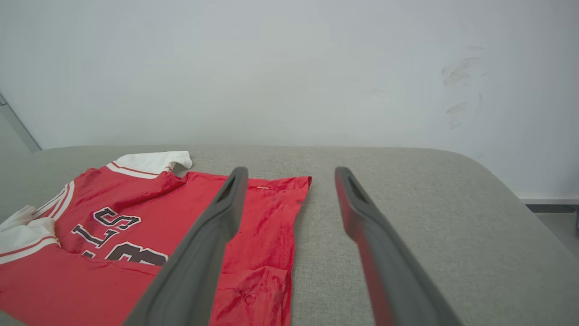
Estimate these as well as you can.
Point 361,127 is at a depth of 61.7 centimeters.
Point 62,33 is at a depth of 57.1 centimeters.
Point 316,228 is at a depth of 27.9 centimeters.
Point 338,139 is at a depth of 64.6 centimeters.
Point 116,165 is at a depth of 41.4 centimeters.
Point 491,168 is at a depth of 63.4 centimeters.
